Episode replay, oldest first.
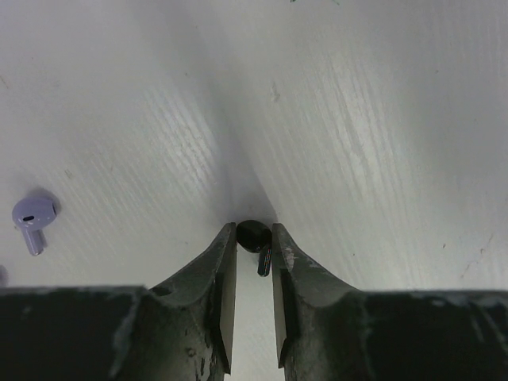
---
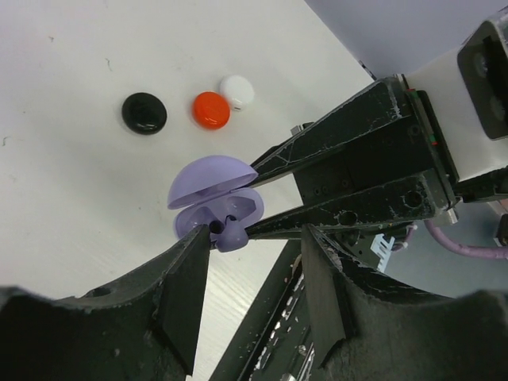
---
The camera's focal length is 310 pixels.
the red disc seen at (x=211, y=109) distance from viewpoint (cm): 38.3
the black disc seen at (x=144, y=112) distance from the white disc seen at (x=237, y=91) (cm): 12.6
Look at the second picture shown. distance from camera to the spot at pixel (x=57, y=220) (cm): 29.4
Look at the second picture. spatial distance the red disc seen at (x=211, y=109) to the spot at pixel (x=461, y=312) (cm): 37.4
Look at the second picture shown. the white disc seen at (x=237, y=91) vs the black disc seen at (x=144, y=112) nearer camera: black disc
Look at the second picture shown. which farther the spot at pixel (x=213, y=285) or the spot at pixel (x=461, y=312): spot at pixel (x=213, y=285)
